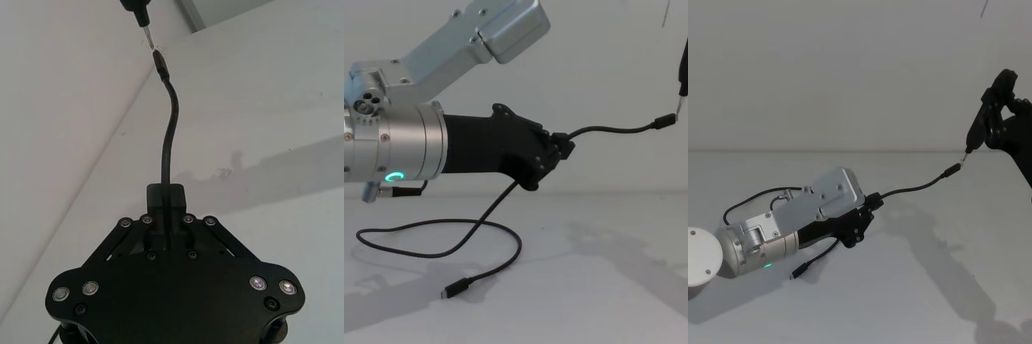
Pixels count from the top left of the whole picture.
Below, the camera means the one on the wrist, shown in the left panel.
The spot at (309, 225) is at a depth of twelve inches.
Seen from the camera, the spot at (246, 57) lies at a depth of twenty-six inches.
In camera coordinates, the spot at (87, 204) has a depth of twenty-one inches.
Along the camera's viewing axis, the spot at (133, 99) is thirty inches out.
